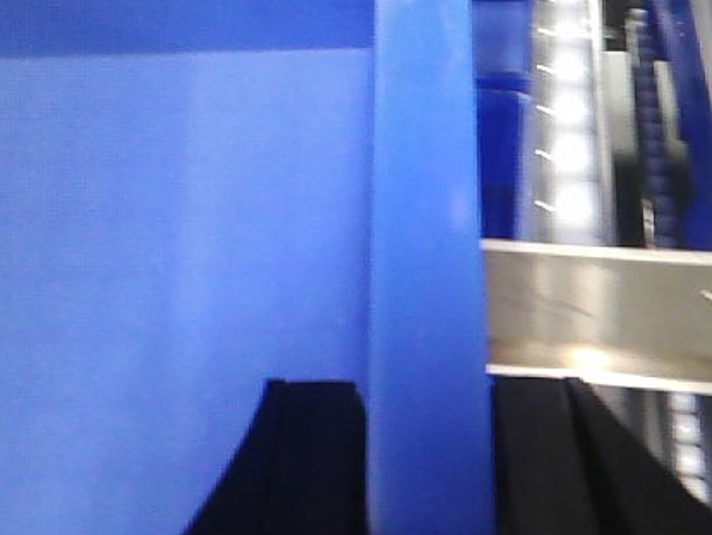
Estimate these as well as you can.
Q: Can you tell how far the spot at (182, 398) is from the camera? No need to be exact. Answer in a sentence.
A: The spot at (182, 398) sits about 28 centimetres away.
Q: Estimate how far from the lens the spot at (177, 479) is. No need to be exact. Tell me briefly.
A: 27 centimetres, roughly.
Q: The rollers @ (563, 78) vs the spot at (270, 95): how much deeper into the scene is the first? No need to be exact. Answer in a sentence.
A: It's 14 centimetres deeper.
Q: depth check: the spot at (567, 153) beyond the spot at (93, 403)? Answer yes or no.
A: yes
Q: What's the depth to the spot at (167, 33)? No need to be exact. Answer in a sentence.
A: The spot at (167, 33) sits about 32 centimetres away.
